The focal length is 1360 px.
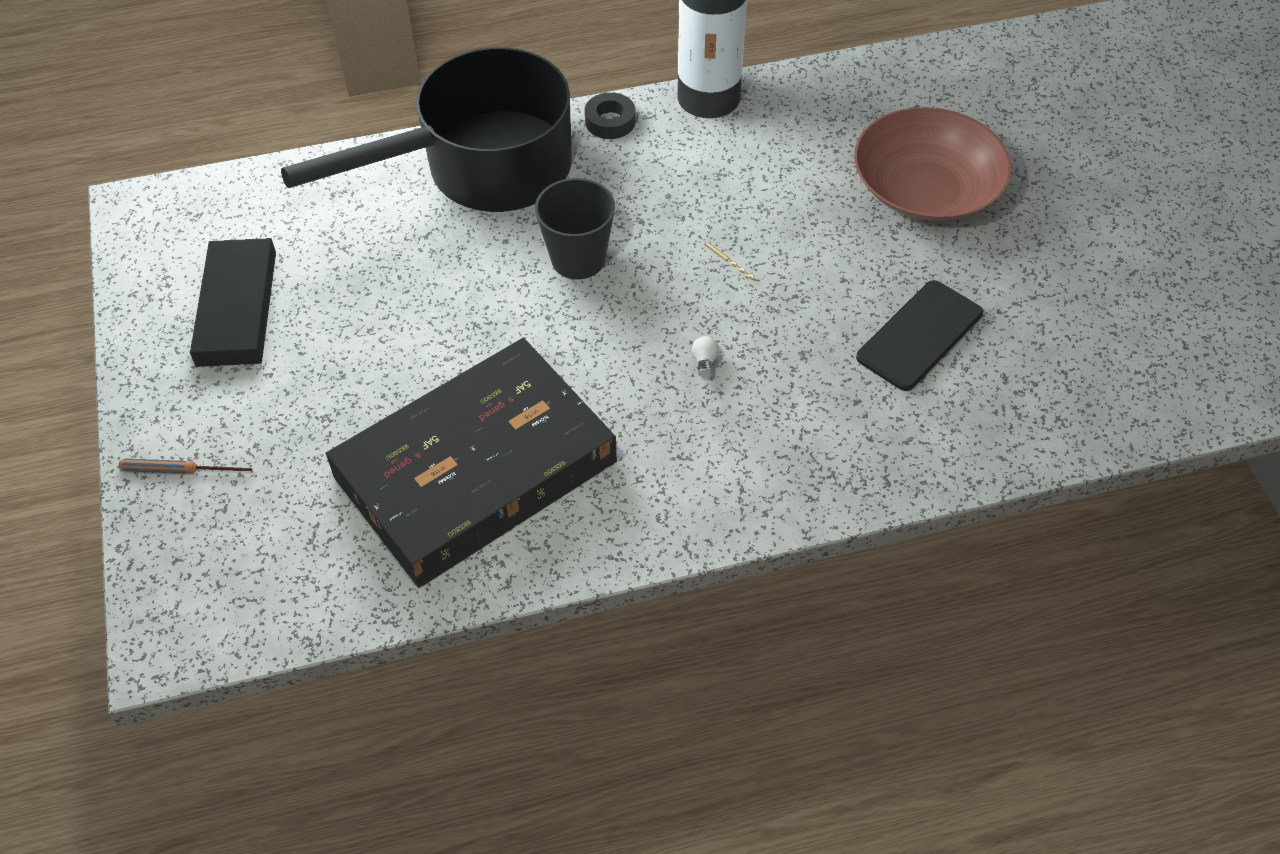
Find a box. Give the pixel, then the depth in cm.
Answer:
(233, 303), 143.0 cm

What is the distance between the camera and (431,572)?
1254mm

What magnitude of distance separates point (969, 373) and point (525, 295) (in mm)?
475

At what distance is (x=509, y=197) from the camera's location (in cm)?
152.1

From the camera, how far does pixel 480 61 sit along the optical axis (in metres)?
1.566

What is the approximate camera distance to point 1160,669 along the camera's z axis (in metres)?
1.877

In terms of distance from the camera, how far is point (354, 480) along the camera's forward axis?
4.185 ft

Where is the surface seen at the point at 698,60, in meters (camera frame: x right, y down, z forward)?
(0.067, -0.419, 1.558)

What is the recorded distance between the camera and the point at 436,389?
1337mm

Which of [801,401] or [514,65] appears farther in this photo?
[514,65]

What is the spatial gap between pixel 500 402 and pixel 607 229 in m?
0.232

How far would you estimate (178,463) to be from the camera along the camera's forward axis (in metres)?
1.329

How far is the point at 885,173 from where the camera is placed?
1561mm

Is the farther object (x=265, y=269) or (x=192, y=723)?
(x=192, y=723)

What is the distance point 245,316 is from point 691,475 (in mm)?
497

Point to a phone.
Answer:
[919,335]

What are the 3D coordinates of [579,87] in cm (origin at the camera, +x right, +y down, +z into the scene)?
(-11.4, -64.2, 257.5)

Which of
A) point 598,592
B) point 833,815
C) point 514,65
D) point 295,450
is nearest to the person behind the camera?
point 598,592

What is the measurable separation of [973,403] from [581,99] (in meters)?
0.613
